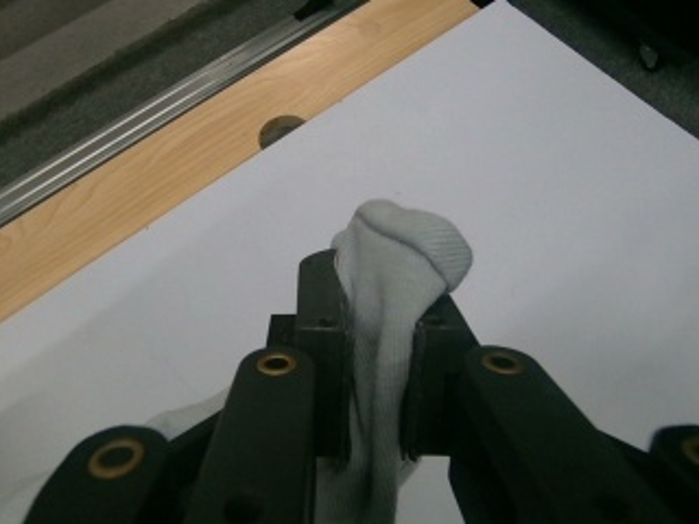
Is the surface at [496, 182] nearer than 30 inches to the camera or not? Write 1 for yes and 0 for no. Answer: 1
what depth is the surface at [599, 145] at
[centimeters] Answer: 40.5 centimeters
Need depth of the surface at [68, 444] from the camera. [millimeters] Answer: 306 millimeters
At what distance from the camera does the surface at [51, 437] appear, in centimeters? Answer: 30.7 centimeters
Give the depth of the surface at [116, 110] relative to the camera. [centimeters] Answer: 119.6 centimeters
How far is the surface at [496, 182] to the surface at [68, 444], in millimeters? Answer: 370 millimeters
